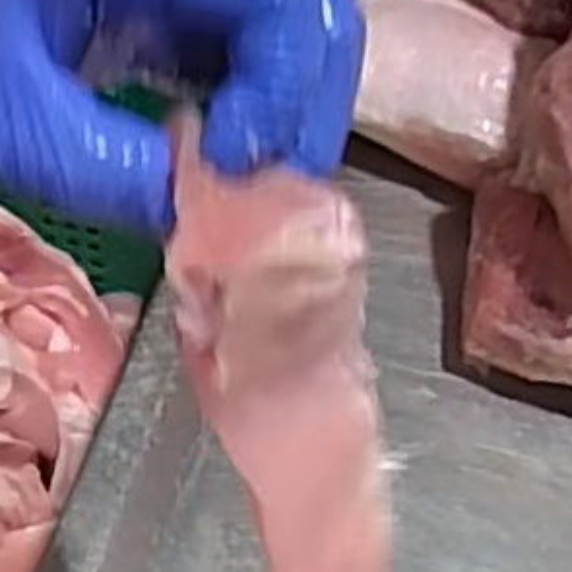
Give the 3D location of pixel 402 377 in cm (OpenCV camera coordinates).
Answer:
(6.4, 5.1, 67.3)

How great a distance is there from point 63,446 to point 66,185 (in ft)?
2.10

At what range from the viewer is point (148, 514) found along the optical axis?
0.58 metres

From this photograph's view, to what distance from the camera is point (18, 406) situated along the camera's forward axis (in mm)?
832

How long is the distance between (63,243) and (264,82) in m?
0.70

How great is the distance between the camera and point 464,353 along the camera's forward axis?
66.5 centimetres

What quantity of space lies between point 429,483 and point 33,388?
13.21 inches

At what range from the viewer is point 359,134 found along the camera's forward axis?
0.74m

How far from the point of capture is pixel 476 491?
0.63m

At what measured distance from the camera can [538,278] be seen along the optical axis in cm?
63.7

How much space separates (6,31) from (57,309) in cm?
68.7

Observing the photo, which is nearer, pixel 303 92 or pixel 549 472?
pixel 303 92

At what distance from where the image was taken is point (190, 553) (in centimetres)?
58.6

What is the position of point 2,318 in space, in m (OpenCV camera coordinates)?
(-0.211, 0.024, 0.879)

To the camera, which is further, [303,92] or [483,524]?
[483,524]

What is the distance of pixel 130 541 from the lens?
0.57 metres

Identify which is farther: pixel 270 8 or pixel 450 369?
pixel 450 369

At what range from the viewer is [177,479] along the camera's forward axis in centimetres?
60.2

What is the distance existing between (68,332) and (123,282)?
7.0 cm

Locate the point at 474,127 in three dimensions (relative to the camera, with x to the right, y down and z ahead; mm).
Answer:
(106, -89, 709)

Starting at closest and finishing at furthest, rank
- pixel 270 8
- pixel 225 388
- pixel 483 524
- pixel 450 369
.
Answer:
pixel 270 8
pixel 225 388
pixel 483 524
pixel 450 369

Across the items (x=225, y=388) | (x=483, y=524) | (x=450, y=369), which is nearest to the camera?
(x=225, y=388)

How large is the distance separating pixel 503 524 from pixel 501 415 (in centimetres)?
6.9
